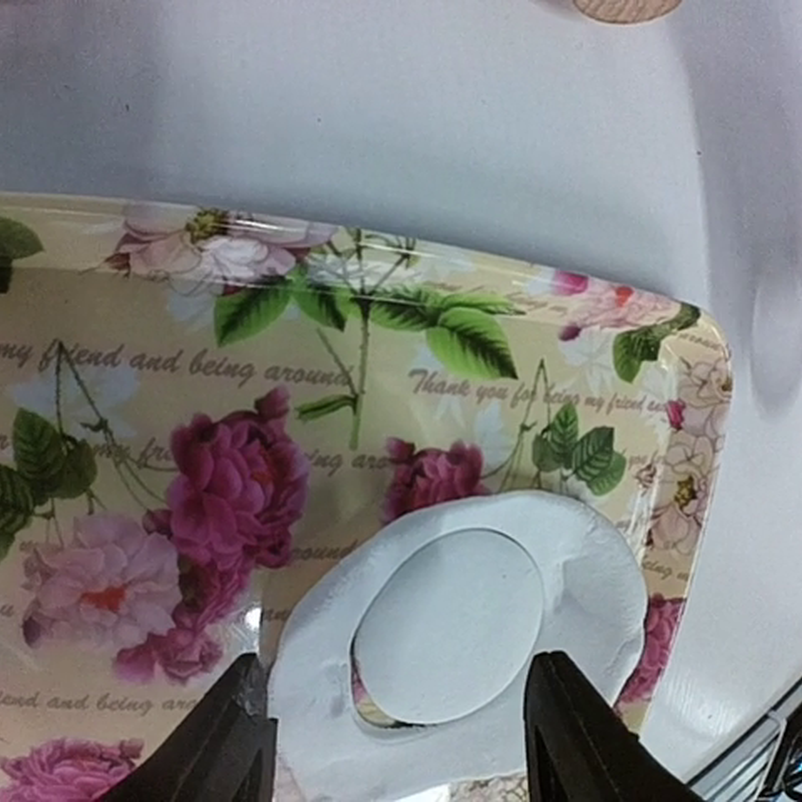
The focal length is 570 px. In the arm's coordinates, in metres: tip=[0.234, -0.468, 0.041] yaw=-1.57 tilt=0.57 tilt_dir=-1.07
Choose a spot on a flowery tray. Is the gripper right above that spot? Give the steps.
Flowery tray: pixel (159, 410)
Where the gripper would land: (349, 613)
Gap right in the image: about -0.033 m
Gap up in the image: about 0.047 m
Image right, in the arm's axes = (cos(yaw), sin(yaw)) = (cos(-1.57), sin(-1.57)) = (0.001, -1.000)
Image up, in the arm's axes = (-sin(yaw), cos(yaw)) = (1.000, 0.001)
Move = gap right * image right + gap up * image up = -0.033 * (0.001, -1.000) + 0.047 * (1.000, 0.001) = (0.047, 0.033) m
New position = tip + move = (0.234, -0.468) + (0.047, 0.033) = (0.281, -0.435) m
Length of the move = sqrt(0.047^2 + 0.033^2) = 0.057 m
Lined up (within 0.02 m)? 0.057 >= 0.02, so no
